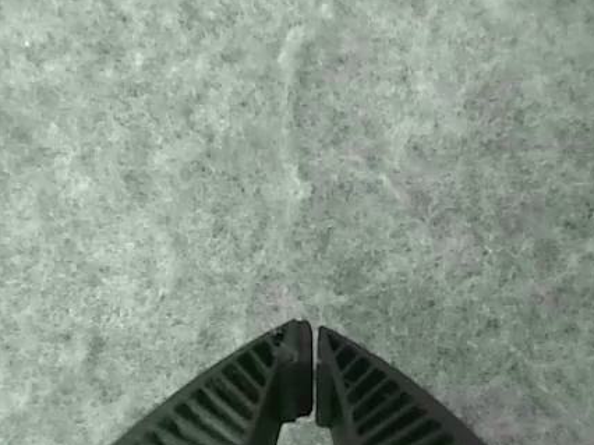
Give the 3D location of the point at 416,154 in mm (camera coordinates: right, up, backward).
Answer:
(27, 15, -141)

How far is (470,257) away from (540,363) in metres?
0.027

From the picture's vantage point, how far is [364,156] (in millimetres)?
142

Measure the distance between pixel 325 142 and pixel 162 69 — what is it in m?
0.042

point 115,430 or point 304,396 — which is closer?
point 304,396

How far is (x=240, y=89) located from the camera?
14.7 cm

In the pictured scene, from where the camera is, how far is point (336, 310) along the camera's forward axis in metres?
0.138

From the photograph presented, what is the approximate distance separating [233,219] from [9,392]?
0.062 metres

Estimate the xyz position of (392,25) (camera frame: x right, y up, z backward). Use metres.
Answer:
(0.022, 0.045, -0.145)

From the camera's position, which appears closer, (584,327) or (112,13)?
(584,327)

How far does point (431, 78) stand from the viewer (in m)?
0.142

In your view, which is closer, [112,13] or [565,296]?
[565,296]

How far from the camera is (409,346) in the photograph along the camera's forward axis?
0.135 metres

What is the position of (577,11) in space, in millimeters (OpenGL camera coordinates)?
(64, 48, -140)

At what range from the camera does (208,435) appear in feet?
0.308

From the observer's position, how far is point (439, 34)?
0.144 m

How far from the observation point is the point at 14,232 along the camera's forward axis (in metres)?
0.149

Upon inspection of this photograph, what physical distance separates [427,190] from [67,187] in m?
0.082

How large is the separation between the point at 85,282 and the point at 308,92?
6.6 centimetres

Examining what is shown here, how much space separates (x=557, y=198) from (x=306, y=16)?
7.1 centimetres

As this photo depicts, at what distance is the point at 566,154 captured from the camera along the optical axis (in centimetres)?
13.7
